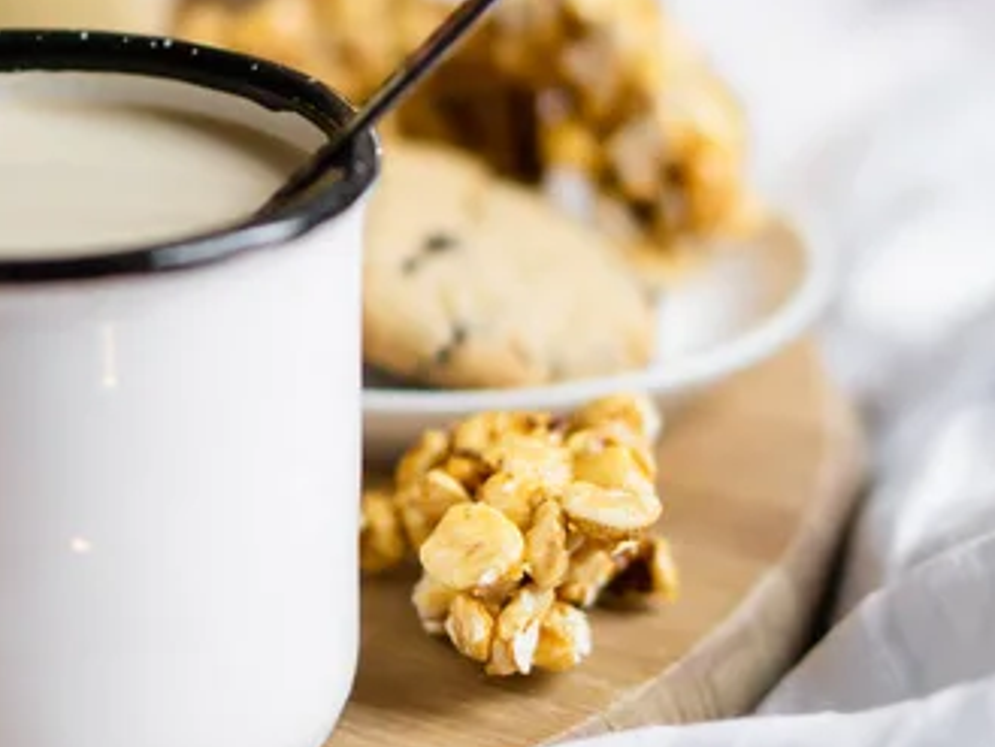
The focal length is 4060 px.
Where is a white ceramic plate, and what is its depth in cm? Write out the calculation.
Position in the image: (685, 361)
Endpoints: (364, 446), (830, 282)
Size in pixels = sqrt((830 - 364)**2 + (446 - 282)**2) = 494 px
True size ~ 7.2 cm
Distance = focal length * true size / size in pixels = 4060 * 7.2 / 494 = 59.2 cm
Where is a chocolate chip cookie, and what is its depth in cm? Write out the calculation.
Position in the image: (491, 282)
Endpoints: (370, 228), (651, 355)
Size in pixels = sqrt((651 - 370)**2 + (355 - 228)**2) = 308 px
True size ~ 4.2 cm
Distance = focal length * true size / size in pixels = 4060 * 4.2 / 308 = 55.4 cm
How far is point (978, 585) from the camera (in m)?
0.504
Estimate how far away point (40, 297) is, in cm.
43.7
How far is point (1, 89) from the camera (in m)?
0.484
